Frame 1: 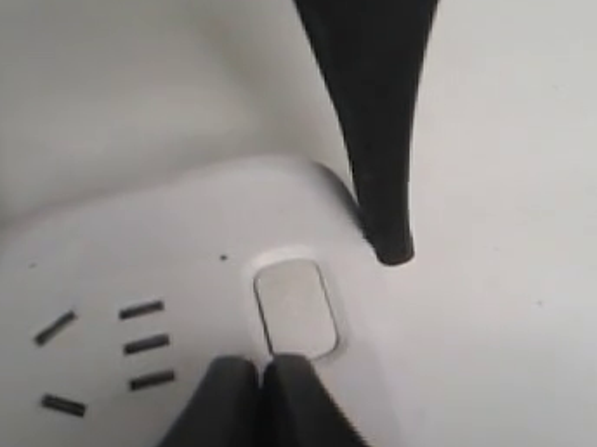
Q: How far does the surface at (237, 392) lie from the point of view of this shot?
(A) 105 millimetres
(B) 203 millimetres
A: A
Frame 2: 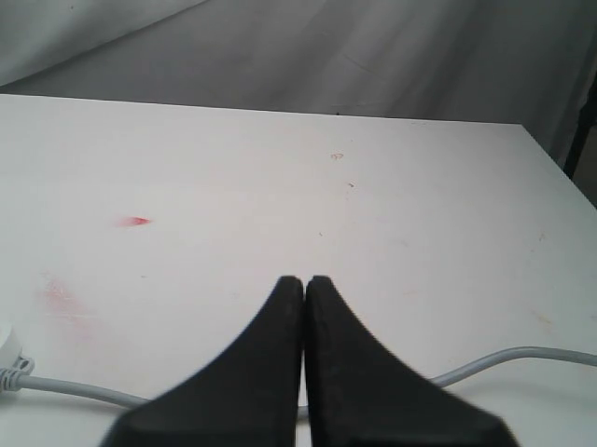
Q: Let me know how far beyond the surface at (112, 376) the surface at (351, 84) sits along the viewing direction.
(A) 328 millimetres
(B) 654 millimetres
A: B
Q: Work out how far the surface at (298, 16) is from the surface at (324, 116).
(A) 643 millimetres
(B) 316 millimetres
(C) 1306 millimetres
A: B
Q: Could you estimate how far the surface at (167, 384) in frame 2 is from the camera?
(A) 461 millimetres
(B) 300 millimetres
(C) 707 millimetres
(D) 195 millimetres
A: B
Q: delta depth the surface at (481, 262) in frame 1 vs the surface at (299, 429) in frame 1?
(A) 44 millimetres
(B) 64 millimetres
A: B
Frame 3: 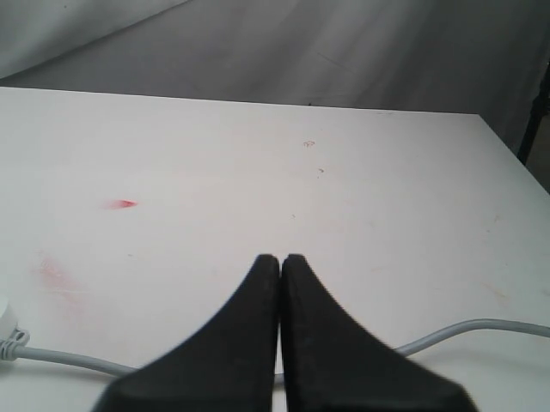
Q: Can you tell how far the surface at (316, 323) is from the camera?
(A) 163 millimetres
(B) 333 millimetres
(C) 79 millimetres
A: C
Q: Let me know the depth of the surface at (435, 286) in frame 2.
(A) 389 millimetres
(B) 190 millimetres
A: A
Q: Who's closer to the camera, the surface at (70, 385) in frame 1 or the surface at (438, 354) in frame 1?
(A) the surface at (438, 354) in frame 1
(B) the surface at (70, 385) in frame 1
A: B
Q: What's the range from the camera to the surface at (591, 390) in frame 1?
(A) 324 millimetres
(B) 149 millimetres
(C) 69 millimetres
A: B
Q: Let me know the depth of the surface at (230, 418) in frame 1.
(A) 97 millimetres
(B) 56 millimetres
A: A
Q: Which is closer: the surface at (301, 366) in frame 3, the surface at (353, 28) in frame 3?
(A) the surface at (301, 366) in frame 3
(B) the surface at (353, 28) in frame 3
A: A
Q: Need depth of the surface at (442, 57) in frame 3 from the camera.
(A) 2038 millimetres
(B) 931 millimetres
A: B
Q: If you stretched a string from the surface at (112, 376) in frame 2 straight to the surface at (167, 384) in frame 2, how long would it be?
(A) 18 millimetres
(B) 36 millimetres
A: B
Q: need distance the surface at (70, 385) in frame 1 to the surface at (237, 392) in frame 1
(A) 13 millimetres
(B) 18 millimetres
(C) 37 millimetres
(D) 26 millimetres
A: C
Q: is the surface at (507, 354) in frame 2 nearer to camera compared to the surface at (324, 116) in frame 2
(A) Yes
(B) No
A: A
